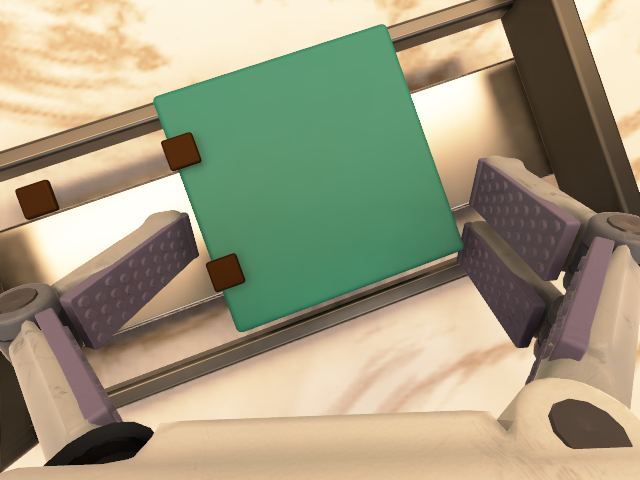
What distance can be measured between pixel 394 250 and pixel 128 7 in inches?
7.31

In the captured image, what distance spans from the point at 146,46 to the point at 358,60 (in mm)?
128

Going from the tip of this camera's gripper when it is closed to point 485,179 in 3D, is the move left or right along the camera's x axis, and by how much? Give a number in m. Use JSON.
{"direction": "right", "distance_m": 0.057}

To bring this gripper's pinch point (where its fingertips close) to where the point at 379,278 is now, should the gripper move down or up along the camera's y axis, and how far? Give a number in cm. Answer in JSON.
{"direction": "down", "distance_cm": 1.9}

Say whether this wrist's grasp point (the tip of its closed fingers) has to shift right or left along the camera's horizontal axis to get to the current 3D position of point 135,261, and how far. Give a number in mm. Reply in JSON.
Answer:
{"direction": "left", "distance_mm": 53}

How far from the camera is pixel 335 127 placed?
11.0 centimetres

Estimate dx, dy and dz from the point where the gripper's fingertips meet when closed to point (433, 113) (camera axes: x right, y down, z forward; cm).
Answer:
(5.4, -5.2, 3.0)

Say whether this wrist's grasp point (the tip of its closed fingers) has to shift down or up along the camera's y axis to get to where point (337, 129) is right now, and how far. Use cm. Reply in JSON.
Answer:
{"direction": "up", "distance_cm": 2.9}

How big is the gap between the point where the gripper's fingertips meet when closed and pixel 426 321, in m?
0.095

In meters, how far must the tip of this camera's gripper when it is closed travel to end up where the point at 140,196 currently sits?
0.082

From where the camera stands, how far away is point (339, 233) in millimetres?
110

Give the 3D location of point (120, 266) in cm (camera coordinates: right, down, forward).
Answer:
(-5.6, 0.7, 9.5)

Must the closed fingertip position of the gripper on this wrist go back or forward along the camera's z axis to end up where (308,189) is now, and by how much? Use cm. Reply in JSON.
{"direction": "back", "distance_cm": 2.1}

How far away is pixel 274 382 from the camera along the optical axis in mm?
180

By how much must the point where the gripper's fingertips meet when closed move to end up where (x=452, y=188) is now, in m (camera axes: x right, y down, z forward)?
(0.063, -0.017, 0.030)

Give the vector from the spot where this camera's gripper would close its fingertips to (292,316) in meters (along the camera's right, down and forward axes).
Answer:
(-0.014, 0.047, 0.050)

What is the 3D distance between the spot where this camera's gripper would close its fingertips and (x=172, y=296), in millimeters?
75

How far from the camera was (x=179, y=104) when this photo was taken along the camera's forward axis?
0.107 metres

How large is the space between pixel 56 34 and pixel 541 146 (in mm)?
247

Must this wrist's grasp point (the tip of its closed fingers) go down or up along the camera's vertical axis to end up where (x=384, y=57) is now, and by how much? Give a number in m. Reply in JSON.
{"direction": "up", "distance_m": 0.053}
